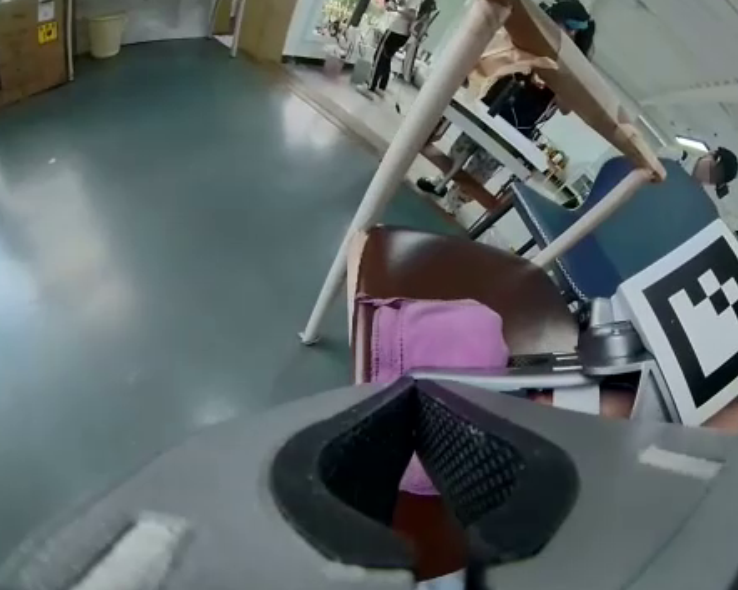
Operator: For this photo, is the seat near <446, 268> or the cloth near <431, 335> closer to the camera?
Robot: The cloth.
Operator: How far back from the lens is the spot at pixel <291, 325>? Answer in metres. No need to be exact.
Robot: 0.60 meters.
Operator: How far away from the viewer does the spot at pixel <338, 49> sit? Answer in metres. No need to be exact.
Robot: 2.11 meters.
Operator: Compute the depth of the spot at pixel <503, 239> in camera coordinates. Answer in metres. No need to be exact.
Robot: 1.23 meters.
